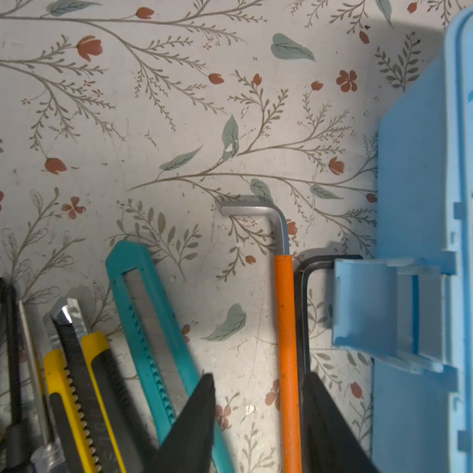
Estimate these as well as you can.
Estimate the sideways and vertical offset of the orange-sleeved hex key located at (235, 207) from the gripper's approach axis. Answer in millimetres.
You'd move 12 millimetres left and 29 millimetres up.
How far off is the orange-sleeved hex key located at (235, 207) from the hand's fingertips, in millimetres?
Estimated at 99 millimetres.
